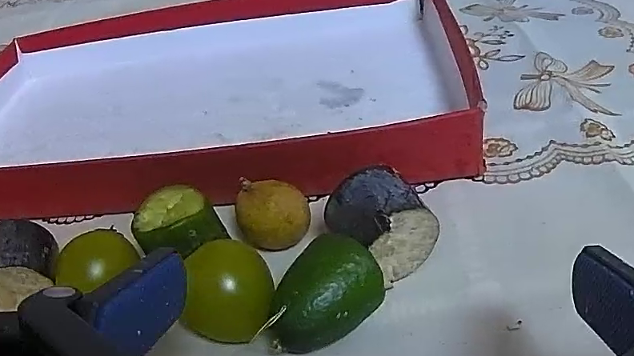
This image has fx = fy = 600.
> I'm about to grab the green oval fruit near (x=335, y=283). How wide is it? Answer in metres. Tell me briefly.
0.028 meters, roughly.
> which one is more distant the green oval fruit near (x=335, y=283) or the shallow red box
Answer in a sentence.
My answer is the shallow red box.
> Between the green oval fruit near (x=335, y=283) and the shallow red box near (x=307, y=85), how far is it? Answer in metres. Tell me briefly.
Roughly 0.186 meters.
